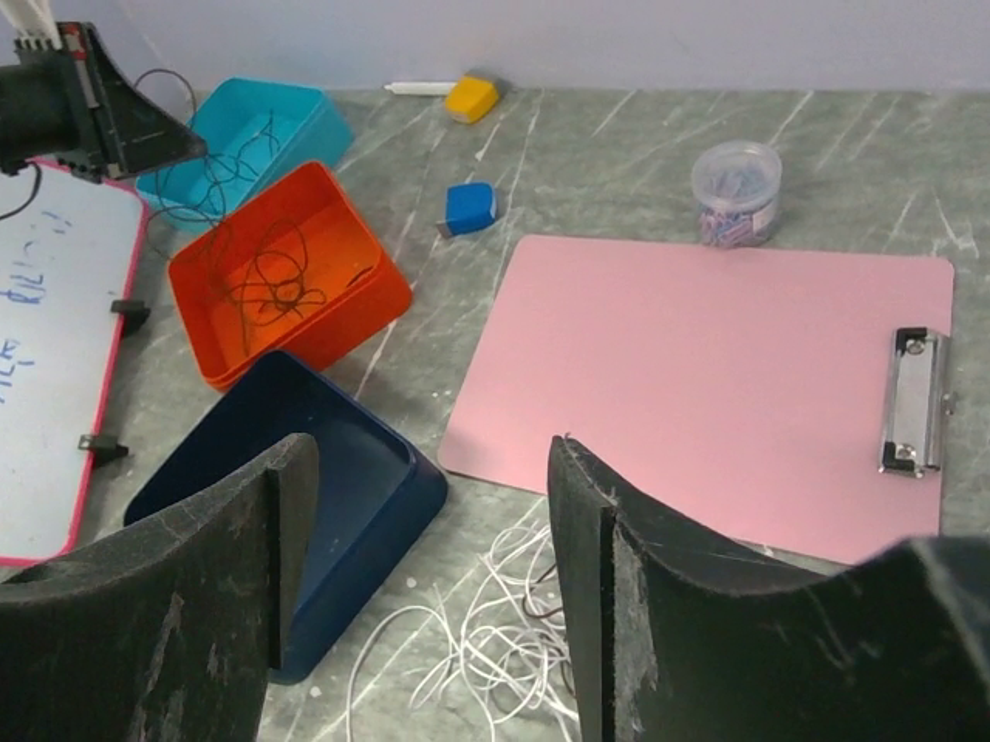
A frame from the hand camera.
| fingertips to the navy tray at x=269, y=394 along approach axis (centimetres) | 26.0 |
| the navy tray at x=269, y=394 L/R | left |
